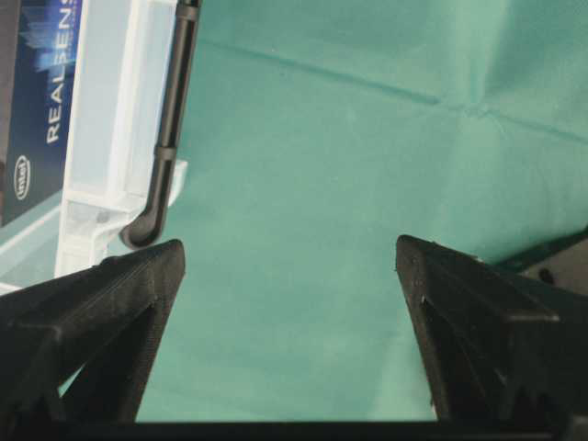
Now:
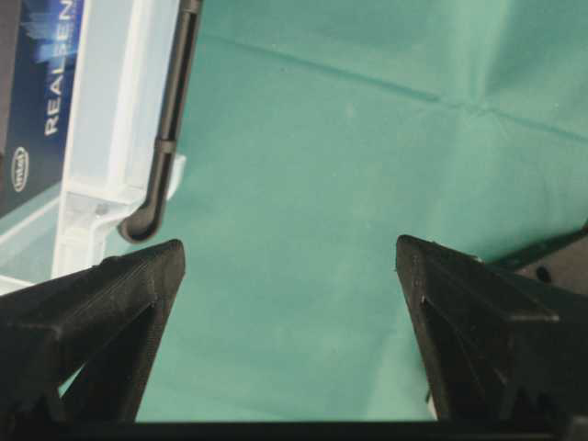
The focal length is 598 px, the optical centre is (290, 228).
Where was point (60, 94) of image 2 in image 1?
[60, 102]
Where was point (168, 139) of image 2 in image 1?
[168, 146]
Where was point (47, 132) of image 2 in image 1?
[48, 140]
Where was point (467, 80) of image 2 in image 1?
[466, 82]
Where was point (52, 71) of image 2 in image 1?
[53, 79]
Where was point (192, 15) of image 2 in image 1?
[190, 22]
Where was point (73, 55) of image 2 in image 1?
[73, 63]
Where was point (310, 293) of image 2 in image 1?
[313, 297]
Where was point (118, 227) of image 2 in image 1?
[119, 234]
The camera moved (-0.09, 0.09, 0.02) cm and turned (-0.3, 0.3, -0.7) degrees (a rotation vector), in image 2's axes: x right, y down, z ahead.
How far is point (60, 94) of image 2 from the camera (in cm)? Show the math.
Match in image 1: (60, 102)
Lens distortion: small
Without the rotation = (60, 102) rotated by (0.3, -0.3, 0.7) degrees = (58, 96)
Parallax in x = 58 - 60 = -2 px, too small to triangulate
Estimated depth: about 28.0 cm
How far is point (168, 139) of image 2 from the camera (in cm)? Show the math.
Match in image 1: (168, 146)
Lens distortion: small
Without the rotation = (168, 146) rotated by (0.3, -0.3, 0.7) degrees = (166, 141)
Parallax in x = 166 - 168 = -2 px, too small to triangulate
Estimated depth: about 25.9 cm
